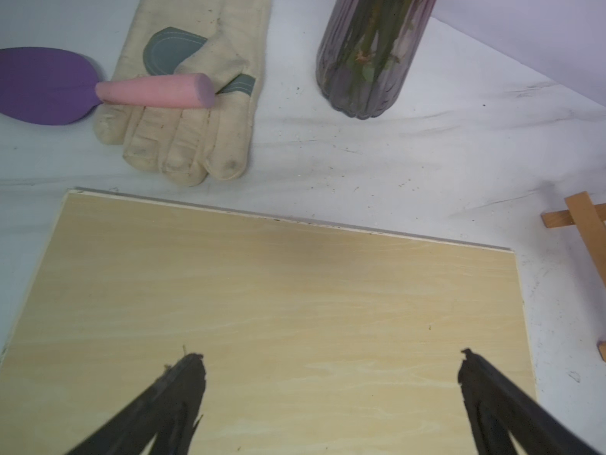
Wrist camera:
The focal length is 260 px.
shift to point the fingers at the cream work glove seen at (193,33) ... left by 15 cm / up by 13 cm
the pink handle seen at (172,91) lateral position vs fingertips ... left by 15 cm
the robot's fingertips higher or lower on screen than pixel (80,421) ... higher
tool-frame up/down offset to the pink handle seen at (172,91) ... up by 8 cm
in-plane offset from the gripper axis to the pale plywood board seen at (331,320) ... left by 1 cm / down by 10 cm
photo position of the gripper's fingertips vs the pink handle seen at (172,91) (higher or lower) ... lower
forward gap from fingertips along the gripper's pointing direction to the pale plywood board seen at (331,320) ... 12 cm
